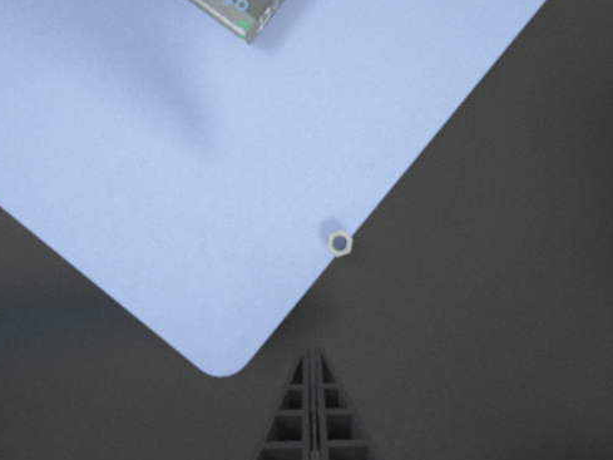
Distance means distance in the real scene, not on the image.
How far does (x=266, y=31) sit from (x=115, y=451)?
0.242 metres

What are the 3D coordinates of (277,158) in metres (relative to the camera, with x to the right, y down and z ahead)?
(-0.016, -0.040, 0.193)

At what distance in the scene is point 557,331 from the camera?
204 mm

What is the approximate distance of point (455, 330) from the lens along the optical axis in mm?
199

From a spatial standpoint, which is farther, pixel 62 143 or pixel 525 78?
pixel 525 78

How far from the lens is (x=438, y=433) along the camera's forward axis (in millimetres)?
196

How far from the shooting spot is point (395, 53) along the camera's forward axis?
0.201 meters

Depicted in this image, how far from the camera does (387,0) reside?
0.662 feet

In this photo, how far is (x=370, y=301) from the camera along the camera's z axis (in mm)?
196

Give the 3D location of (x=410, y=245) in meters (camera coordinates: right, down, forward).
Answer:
(0.060, 0.009, 0.199)

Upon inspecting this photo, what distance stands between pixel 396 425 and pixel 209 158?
181mm

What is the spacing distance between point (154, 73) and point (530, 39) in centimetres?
22.2

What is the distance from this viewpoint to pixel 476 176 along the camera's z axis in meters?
0.204

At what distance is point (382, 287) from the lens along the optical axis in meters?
0.197

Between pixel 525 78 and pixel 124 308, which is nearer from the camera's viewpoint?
pixel 124 308

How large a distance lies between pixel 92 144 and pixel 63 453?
0.532 ft
